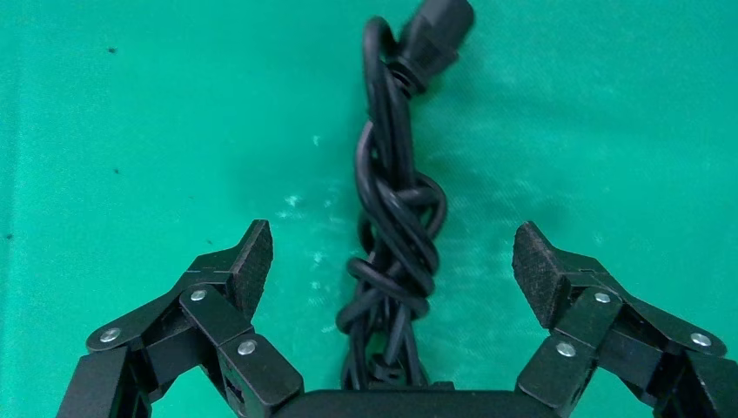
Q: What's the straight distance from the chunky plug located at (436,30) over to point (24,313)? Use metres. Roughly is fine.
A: ~0.24 m
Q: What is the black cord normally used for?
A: Supplying electrical power
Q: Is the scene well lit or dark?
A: The scene is well lit.
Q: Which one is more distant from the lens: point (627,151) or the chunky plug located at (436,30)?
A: point (627,151)
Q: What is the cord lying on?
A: The cord is lying on a green surface.
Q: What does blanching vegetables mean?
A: Boiling briefly, then cooling in ice water
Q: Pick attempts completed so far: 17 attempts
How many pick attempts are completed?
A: 17 pick attempts have been completed so far.
